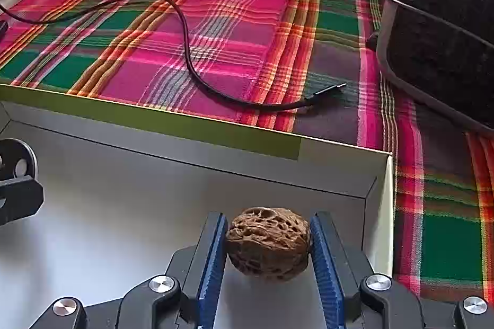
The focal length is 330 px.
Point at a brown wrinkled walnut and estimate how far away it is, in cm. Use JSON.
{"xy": [267, 250], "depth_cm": 10.4}
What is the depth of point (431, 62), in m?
0.17
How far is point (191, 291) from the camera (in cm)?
7.6
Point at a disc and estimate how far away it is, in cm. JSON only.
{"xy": [10, 161], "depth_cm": 12.6}
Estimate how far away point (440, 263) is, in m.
0.13
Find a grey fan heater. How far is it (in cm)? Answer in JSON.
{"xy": [477, 17], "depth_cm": 13.7}
